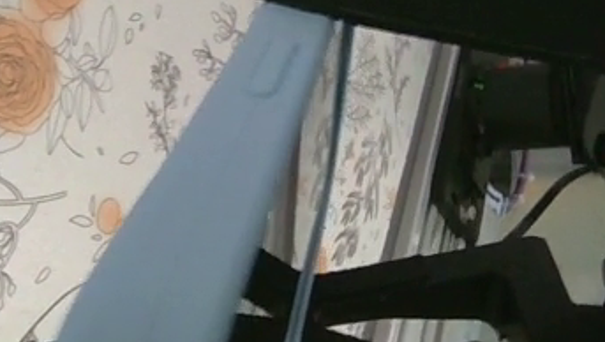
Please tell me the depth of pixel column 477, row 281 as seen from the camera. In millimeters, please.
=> roughly 185 mm
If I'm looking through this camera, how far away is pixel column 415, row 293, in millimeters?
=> roughly 180 mm
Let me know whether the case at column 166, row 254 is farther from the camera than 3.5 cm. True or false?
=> true
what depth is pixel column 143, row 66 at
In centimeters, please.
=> roughly 29.5 cm
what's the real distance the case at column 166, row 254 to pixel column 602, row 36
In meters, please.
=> roughly 0.065 m
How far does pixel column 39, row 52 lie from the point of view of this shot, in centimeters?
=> roughly 25.1 cm
